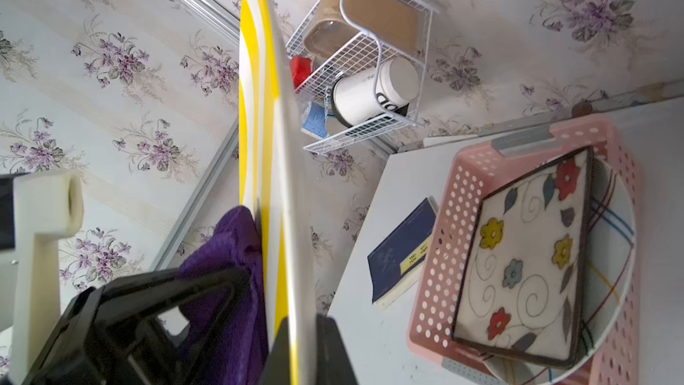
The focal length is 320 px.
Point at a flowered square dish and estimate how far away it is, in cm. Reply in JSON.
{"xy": [515, 318], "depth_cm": 35.4}
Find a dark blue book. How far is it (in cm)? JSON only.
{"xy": [396, 260], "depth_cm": 63.3}
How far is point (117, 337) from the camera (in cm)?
15.4
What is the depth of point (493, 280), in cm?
42.1
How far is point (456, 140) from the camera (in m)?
0.706
